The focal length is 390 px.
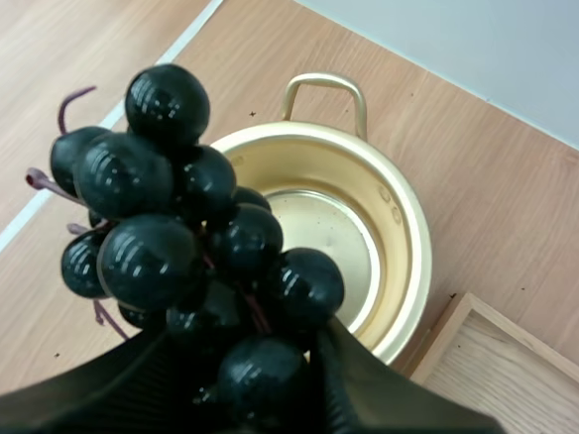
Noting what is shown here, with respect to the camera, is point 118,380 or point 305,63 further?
point 305,63

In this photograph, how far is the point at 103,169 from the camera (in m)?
0.09

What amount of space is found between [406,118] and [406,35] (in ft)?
0.22

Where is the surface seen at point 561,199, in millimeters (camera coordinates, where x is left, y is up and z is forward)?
(-201, 13, 277)

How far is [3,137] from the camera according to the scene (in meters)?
0.35

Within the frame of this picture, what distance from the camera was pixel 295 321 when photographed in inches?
3.78

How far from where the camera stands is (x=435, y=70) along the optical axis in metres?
0.32

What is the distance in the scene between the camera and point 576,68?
0.776ft

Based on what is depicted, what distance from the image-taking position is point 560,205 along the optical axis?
0.28 metres

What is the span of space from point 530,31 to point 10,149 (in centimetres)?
42.1

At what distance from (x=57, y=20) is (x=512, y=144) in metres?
0.44

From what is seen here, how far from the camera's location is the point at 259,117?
32.7 cm

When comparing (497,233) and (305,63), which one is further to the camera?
(305,63)

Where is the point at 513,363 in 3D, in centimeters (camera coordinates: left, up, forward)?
(-14.4, -9.5, 24.3)

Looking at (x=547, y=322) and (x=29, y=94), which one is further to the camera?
(x=29, y=94)

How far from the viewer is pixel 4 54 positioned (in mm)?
380

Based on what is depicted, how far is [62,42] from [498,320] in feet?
1.47

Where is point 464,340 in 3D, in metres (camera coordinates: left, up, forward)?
(-0.116, -0.082, 0.251)

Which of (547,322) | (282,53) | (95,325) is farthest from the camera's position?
(282,53)

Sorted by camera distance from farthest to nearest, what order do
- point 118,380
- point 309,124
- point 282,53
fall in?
point 282,53, point 309,124, point 118,380

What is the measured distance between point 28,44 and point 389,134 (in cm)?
36.1

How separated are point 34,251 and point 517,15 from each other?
39.1 centimetres

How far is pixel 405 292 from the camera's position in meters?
0.20
